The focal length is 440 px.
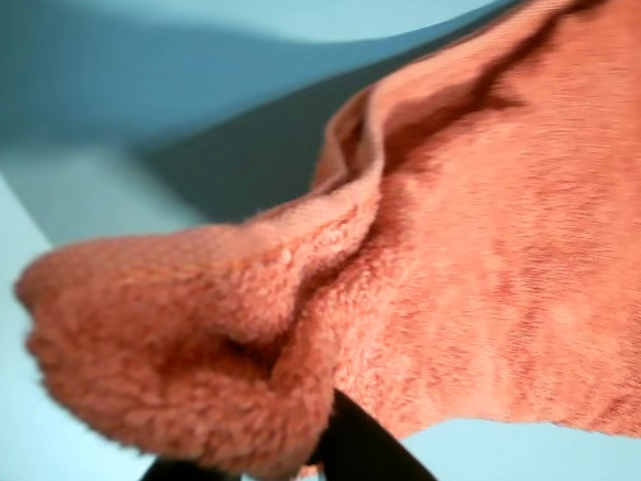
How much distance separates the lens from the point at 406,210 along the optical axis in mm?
166

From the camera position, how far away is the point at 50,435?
0.19m

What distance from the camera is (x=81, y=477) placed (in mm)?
202

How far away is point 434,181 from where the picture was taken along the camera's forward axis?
0.17m

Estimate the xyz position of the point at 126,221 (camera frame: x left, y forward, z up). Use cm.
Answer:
(7.5, 17.1, 0.7)

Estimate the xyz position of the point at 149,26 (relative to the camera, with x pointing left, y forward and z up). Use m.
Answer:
(0.058, 0.154, 0.072)

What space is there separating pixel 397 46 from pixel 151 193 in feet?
0.35

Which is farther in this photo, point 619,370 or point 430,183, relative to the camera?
point 619,370

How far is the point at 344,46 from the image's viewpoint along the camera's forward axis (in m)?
0.16

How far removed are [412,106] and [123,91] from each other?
0.10 m

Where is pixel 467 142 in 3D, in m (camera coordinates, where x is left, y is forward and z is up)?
(-0.055, 0.170, 0.036)

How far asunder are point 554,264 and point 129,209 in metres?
0.17

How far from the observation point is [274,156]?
0.564 ft

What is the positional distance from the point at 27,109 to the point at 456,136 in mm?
152

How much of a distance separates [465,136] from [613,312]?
0.10 meters

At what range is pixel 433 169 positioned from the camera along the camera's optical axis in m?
0.17

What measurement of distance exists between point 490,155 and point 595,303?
82 mm

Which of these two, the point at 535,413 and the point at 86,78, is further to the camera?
the point at 535,413

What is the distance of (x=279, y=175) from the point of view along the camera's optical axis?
0.17 m

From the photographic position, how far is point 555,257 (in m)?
0.19
